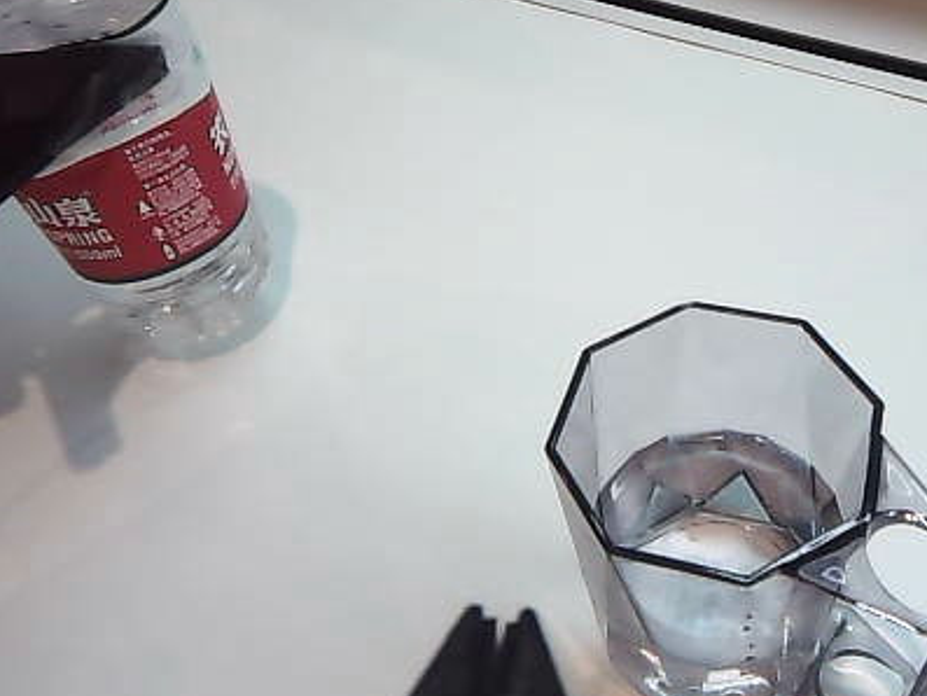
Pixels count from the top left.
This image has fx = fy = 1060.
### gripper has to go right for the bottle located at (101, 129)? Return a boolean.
False

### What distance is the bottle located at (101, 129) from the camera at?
~32.9 centimetres.

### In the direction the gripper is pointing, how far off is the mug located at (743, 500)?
~17.9 centimetres.

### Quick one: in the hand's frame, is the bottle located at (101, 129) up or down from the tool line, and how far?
Down: 6.1 centimetres.

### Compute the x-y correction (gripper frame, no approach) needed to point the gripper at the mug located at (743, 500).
Right: 4.9 centimetres, then down: 16.1 centimetres.

